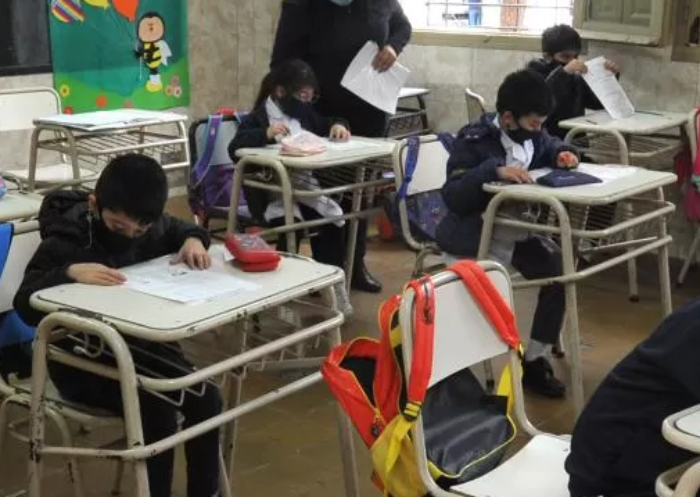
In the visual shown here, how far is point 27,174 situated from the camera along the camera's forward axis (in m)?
4.97

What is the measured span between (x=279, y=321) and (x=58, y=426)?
1458mm

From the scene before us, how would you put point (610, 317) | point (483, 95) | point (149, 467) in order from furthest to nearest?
point (483, 95) → point (610, 317) → point (149, 467)

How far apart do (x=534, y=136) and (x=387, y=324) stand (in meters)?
1.79

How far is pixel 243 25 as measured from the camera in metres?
6.79

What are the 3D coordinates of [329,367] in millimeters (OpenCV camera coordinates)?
(-39, 230, 2045)

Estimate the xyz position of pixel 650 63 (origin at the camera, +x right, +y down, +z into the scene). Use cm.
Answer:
(153, -94, 519)

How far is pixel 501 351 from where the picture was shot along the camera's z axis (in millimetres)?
2162

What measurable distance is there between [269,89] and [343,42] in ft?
1.73

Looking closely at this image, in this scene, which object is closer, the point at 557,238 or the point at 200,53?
the point at 557,238

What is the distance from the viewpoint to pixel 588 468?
184 cm

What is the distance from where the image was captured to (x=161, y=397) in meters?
2.36

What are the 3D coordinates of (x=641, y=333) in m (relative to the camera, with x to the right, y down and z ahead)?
(1.21, 0.35, 4.25)

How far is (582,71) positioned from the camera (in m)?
5.02

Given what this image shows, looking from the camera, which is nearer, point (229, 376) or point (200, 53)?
point (229, 376)

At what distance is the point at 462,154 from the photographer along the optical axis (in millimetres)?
3525

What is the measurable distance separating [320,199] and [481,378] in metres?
0.99

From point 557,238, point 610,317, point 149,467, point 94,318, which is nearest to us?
point 94,318

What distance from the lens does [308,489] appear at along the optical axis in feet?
9.80

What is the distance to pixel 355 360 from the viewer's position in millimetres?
2073

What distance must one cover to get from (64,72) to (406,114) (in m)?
1.93

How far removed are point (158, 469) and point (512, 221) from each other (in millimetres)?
1363

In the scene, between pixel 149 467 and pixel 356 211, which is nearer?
pixel 149 467
